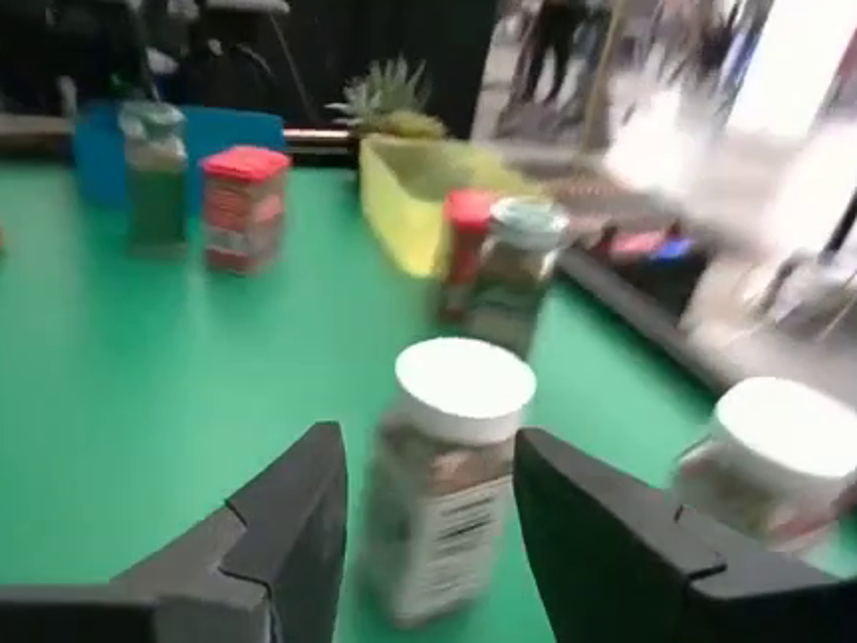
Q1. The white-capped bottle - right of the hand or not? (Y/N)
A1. Y

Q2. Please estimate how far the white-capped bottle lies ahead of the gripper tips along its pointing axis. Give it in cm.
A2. 8.6 cm

